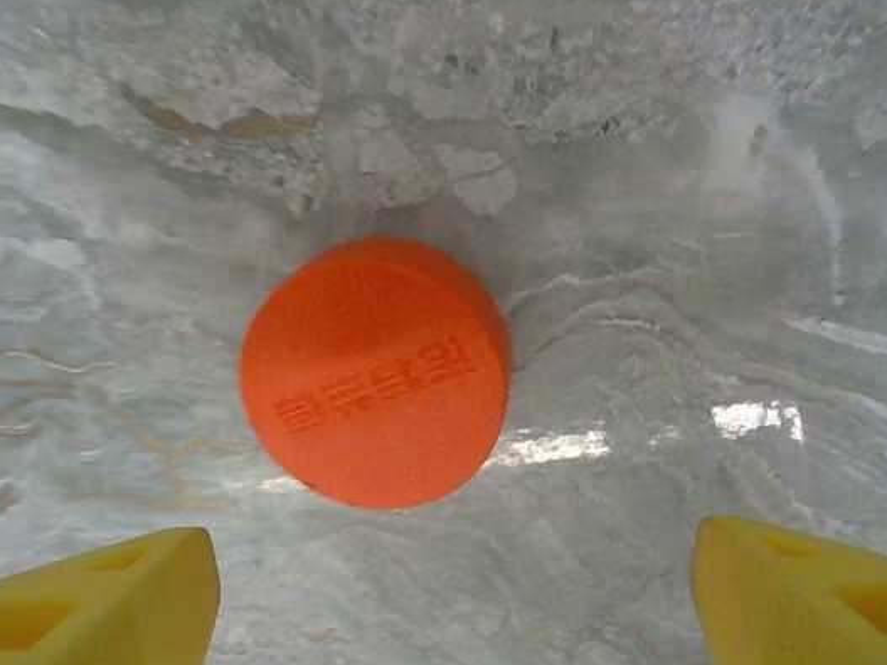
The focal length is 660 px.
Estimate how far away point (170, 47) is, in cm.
12.5
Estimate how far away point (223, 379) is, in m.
0.145
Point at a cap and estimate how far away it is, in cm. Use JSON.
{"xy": [374, 371], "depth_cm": 12.0}
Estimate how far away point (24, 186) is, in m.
0.137
